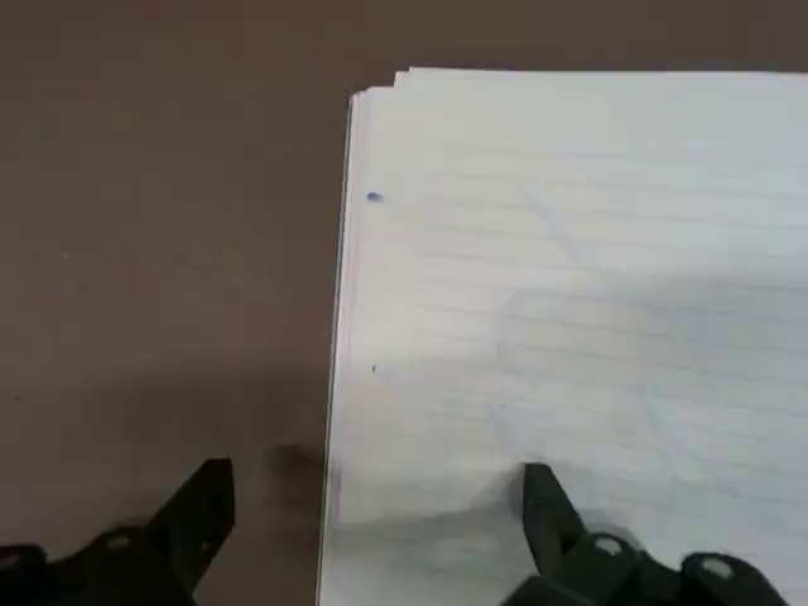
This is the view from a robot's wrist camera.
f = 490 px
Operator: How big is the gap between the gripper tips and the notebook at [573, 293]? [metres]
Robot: 0.081 meters.
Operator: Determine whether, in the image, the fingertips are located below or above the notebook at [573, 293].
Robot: Below.
